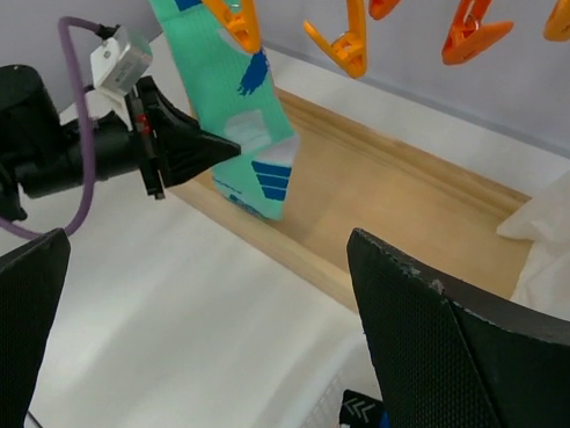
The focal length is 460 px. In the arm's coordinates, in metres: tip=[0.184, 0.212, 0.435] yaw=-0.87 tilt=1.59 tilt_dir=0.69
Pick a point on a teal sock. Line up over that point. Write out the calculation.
Teal sock: pixel (229, 87)
Going straight down, the gripper lands: below the picture
Offset right in the picture: about 0.001 m
Offset up in the picture: about 0.253 m
Picture right, in the arm's axes = (cos(yaw), sin(yaw)) = (cos(-0.87), sin(-0.87)) = (0.645, -0.764)
Picture up, in the arm's axes = (-sin(yaw), cos(yaw)) = (0.764, 0.645)
Move = offset right * picture right + offset up * picture up = 0.001 * (0.645, -0.764) + 0.253 * (0.764, 0.645) = (0.194, 0.162) m
Target = tip + move = (0.184, 0.212) + (0.194, 0.162) = (0.378, 0.374) m
Length of the move = sqrt(0.194^2 + 0.162^2) = 0.253 m
Lined up before the move (within 0.02 m)? 0.253 >= 0.02, so no
